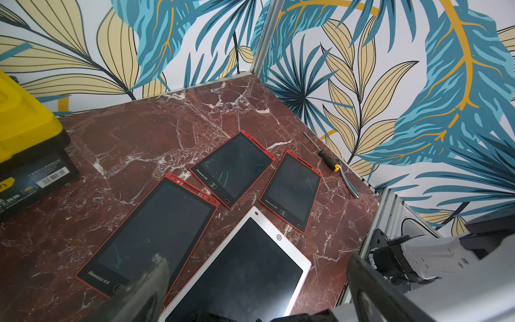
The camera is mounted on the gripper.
For the fingers to line up with the red-framed tablet located at (163,228), the hand should shift one hundred eighty-nine millimetres to the left.
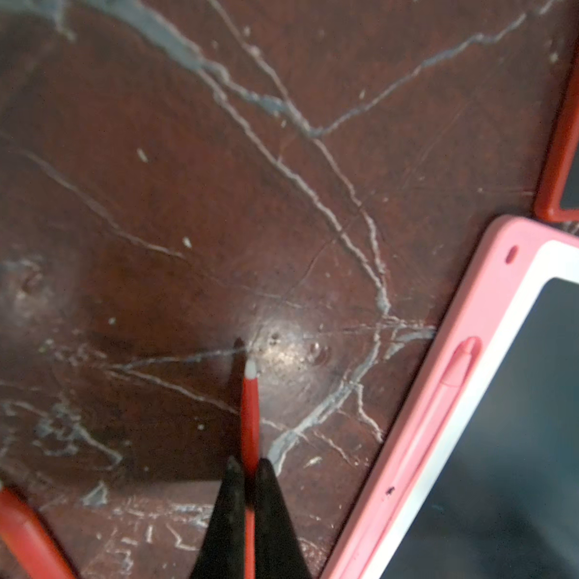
For the fingers to line up with the pink tablet, the hand should shift one hundred twenty-two millimetres to the right.
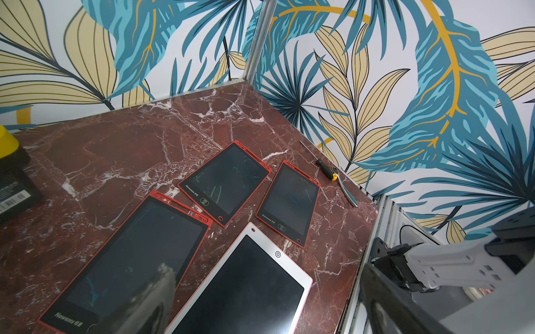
For the fingers to line up with the red-framed tablet located at (225,181), the hand should shift one hundred six millimetres to the left.
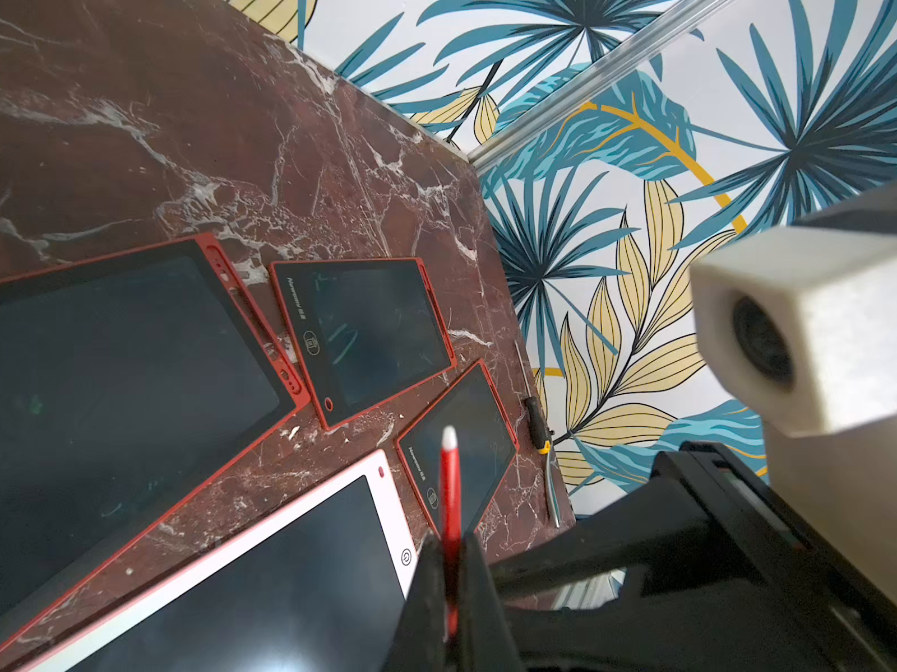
For the fingers to line up with the red tablet located at (105,376), the hand should shift one hundred ninety-six millimetres to the left.
